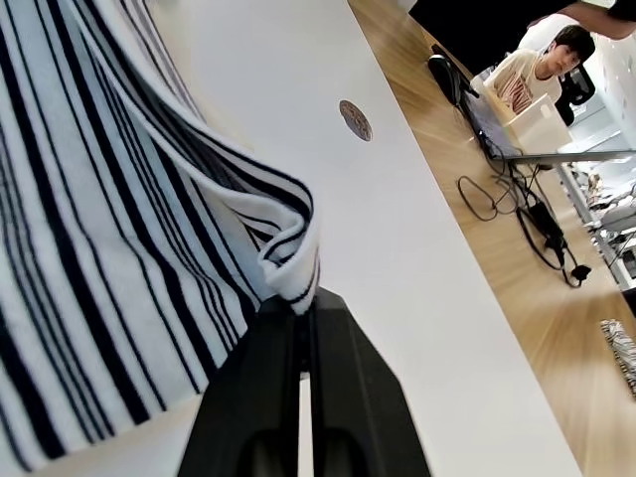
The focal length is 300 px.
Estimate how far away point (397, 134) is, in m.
0.368
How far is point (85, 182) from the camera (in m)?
0.116
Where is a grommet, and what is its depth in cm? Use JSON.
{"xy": [354, 120], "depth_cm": 31.2}
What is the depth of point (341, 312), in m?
0.077
